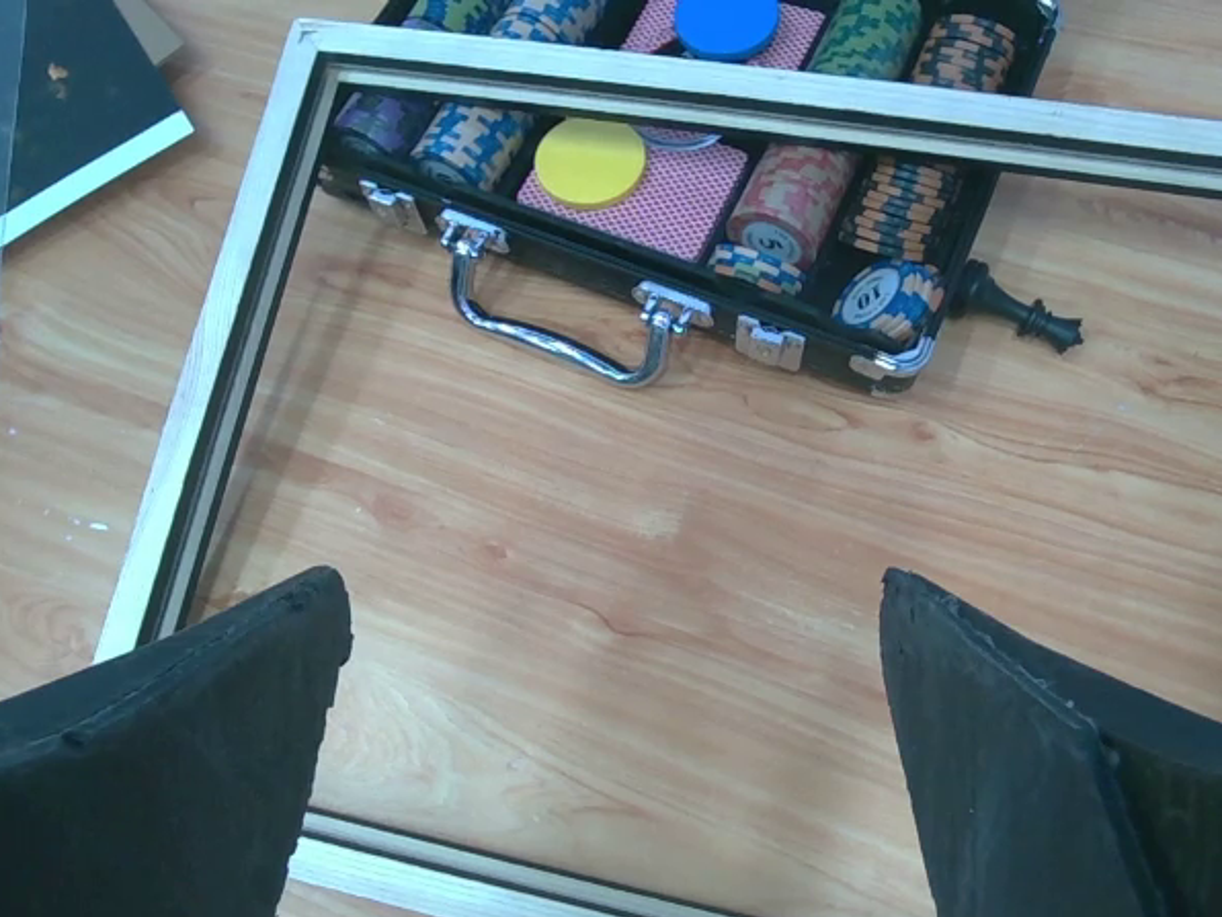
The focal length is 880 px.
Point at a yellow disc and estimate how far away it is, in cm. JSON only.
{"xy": [593, 148], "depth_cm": 39.3}
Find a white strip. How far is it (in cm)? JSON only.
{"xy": [363, 872], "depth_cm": 30.4}
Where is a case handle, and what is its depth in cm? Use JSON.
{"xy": [472, 236], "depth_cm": 37.4}
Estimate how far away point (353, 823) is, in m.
0.326
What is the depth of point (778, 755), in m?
0.324
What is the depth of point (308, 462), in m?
0.380
